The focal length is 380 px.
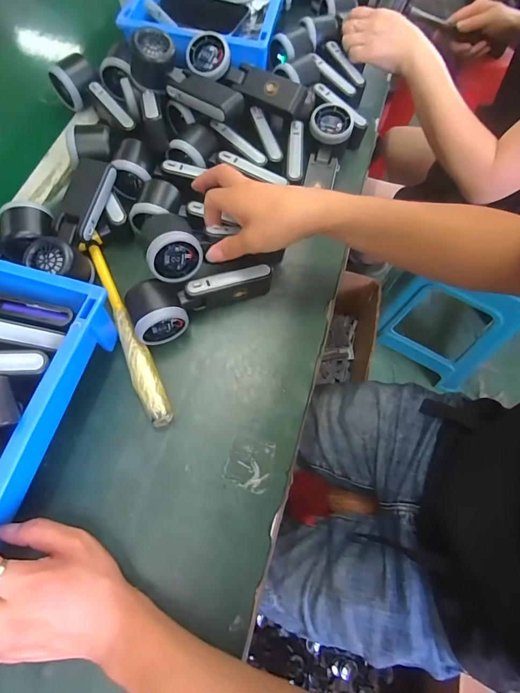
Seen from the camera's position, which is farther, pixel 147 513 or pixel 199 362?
pixel 199 362

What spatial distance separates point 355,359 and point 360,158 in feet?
2.234

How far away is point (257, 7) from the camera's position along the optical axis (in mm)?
576

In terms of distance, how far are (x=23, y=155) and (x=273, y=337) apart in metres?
1.231

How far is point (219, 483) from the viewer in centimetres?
38.7

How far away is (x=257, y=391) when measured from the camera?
41.7cm

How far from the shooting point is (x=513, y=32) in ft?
2.192

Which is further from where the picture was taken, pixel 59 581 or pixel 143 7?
pixel 143 7

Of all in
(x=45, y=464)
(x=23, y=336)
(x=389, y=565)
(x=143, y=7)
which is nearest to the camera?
(x=23, y=336)

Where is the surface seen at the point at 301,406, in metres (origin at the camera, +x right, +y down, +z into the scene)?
(0.046, 0.066, 0.415)

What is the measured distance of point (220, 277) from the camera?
0.424m

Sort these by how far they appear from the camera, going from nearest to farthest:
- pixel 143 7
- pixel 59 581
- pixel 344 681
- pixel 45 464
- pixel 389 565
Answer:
1. pixel 59 581
2. pixel 45 464
3. pixel 389 565
4. pixel 143 7
5. pixel 344 681

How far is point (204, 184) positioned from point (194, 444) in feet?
0.972

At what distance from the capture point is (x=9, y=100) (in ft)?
3.508

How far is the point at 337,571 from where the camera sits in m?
0.510

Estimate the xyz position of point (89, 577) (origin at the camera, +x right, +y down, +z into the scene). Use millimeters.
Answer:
(-138, 187, 303)

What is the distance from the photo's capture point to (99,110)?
1.808ft

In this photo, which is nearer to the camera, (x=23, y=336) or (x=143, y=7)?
(x=23, y=336)

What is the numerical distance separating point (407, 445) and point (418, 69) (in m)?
0.541

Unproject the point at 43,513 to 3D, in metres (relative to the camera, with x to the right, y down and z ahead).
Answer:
(-0.212, 0.163, 0.368)

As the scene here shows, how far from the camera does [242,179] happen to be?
1.312 feet

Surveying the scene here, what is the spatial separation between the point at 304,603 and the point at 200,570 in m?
0.262

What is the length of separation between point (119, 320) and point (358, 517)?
453 millimetres
